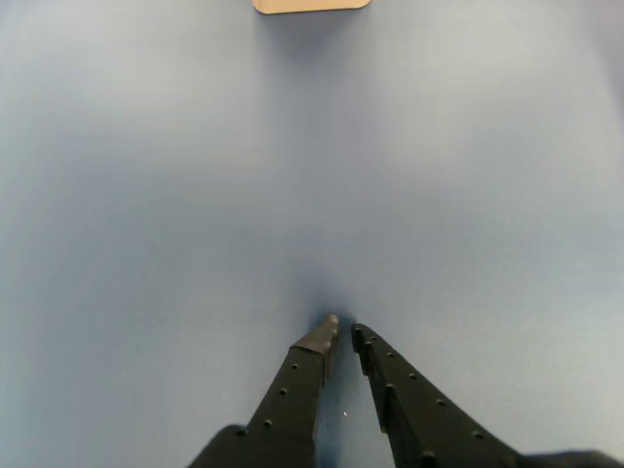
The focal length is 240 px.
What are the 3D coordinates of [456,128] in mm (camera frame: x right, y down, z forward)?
(73, -51, 115)

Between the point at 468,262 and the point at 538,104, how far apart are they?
0.272 feet

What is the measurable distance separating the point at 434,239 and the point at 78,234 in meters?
0.18

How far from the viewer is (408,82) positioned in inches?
4.55

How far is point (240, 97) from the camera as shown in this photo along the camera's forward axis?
0.389 feet

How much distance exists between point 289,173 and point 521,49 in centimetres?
12.8

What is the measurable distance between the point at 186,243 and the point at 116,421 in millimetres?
97

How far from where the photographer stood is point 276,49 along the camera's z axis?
0.386ft

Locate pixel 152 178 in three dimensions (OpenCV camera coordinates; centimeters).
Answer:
(-7.6, -2.8, 12.0)

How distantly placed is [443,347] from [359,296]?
4.7 centimetres

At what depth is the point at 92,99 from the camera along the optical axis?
12.1 cm

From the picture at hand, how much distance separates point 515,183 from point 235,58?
0.15 m

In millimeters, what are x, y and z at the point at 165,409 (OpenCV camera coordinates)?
(-69, 87, 118)

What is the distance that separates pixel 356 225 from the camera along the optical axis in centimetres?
11.7

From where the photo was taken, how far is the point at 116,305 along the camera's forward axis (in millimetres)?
120

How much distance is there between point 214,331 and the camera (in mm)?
118

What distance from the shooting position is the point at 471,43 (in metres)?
0.12

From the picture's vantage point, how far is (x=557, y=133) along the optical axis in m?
0.11
